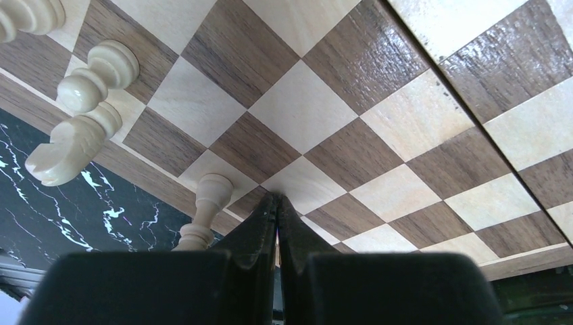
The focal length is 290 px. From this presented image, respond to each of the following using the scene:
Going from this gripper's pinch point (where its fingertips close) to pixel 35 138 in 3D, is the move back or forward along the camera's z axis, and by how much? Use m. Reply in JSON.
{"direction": "forward", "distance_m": 0.031}

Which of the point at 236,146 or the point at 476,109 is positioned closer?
the point at 476,109

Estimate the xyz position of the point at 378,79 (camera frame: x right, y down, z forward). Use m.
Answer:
(0.033, -0.029, 0.098)

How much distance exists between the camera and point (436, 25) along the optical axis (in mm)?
84

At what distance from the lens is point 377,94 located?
101mm

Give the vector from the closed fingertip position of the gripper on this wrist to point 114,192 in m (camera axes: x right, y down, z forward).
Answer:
(-0.118, 0.002, 0.060)

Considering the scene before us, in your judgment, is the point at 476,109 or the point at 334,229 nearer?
the point at 476,109

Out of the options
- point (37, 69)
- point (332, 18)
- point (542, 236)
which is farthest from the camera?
point (542, 236)

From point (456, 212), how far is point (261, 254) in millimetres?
108

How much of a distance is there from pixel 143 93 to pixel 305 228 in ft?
0.269

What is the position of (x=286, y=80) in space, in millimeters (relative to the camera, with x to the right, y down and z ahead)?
(2, -30, 103)

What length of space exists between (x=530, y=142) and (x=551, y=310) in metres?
0.106

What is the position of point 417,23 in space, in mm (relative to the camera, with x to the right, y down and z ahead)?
(40, -41, 84)

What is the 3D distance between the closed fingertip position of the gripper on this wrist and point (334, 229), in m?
0.038

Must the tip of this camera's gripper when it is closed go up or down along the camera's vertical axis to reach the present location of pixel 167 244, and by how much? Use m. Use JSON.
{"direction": "down", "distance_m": 0.051}

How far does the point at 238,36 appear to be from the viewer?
0.094m

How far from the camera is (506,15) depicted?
0.080m

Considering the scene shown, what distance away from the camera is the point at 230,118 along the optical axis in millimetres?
118

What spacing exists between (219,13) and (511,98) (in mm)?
99

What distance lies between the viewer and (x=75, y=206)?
0.229 m

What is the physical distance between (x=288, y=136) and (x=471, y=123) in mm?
67

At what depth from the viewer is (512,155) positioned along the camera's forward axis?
0.110 metres

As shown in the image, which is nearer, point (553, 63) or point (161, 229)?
point (553, 63)

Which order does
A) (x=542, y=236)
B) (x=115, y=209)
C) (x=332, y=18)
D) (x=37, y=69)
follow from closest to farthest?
(x=332, y=18)
(x=37, y=69)
(x=542, y=236)
(x=115, y=209)

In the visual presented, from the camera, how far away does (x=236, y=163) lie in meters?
0.135

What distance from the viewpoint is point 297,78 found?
4.00 inches

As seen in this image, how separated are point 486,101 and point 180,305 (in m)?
0.110
